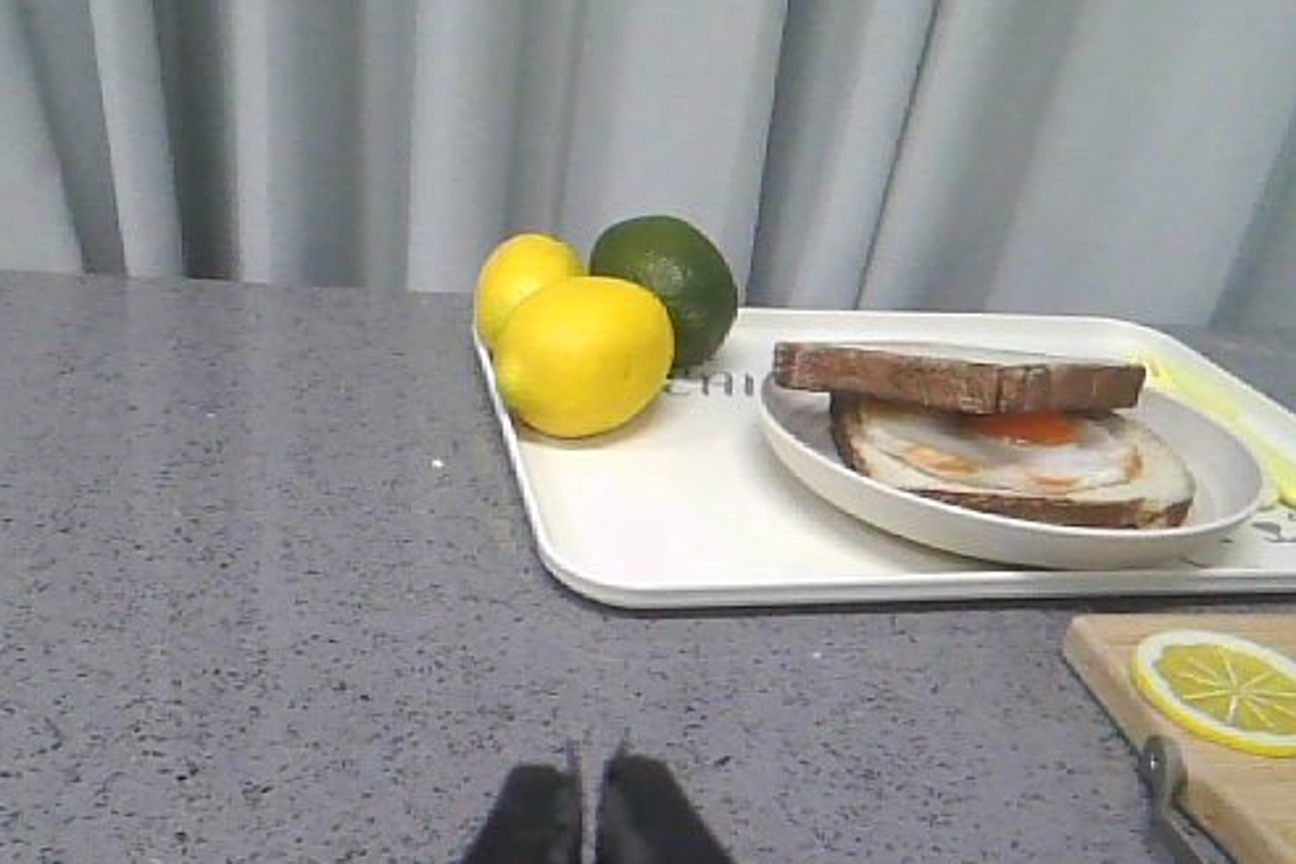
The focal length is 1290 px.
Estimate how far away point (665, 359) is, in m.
0.545
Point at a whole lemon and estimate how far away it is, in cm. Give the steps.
Pixel: (586, 351)
Edge pixels: (493, 356), (670, 356)
Span in the image = 670 - 493 = 177 px
Physical span ≈ 7.4 cm
Depth = focal length × physical span / span in the image = 1290 × 7.4 / 177 = 53.9 cm
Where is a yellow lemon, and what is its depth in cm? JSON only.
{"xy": [1228, 688], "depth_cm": 39.2}
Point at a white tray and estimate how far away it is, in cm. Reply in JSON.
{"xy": [667, 512], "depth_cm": 49.5}
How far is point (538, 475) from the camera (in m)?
0.513
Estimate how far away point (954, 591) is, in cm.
45.2
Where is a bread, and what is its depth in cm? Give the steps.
Pixel: (941, 378)
Edge pixels: (776, 364), (1138, 394)
Span in the image = √((1138 - 776)² + (394 - 364)²) = 363 px
Physical span ≈ 14.6 cm
Depth = focal length × physical span / span in the image = 1290 × 14.6 / 363 = 51.9 cm
